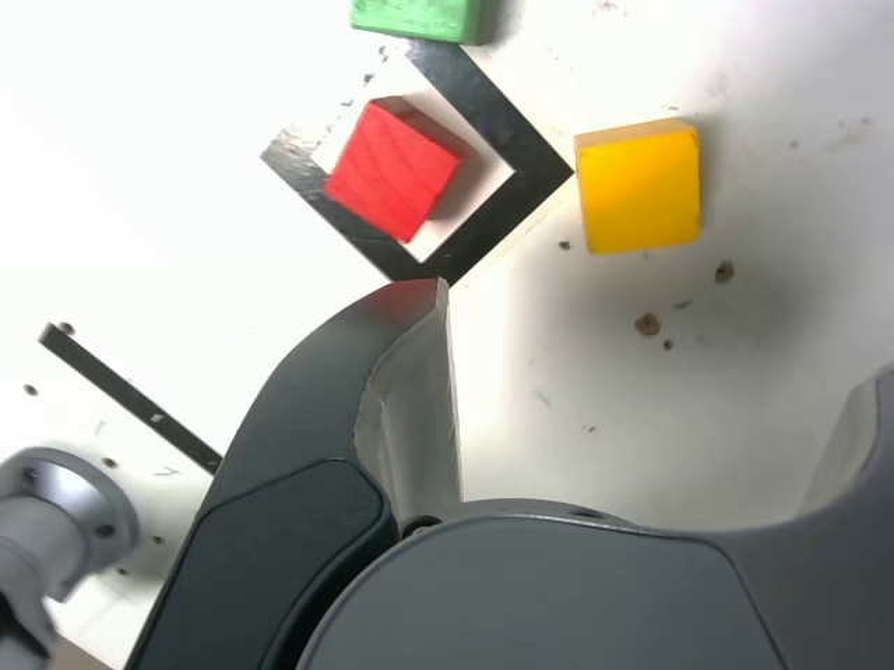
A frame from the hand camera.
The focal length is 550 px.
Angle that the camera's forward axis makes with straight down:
28°
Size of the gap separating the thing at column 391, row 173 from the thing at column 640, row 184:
42 mm
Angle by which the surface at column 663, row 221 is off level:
2°
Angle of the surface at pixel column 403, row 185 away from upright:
89°
